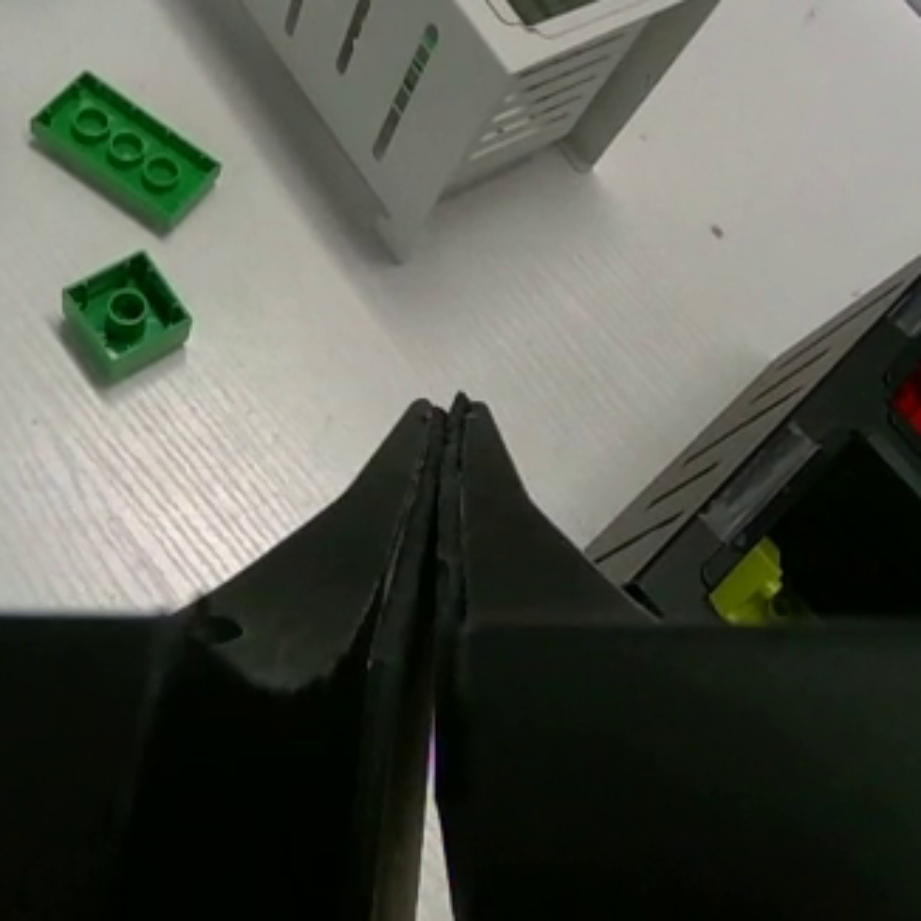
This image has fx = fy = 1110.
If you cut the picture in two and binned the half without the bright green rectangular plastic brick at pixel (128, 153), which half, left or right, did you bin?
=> right
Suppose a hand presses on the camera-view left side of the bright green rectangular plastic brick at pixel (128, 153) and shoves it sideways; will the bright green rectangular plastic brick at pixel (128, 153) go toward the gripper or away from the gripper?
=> toward the gripper
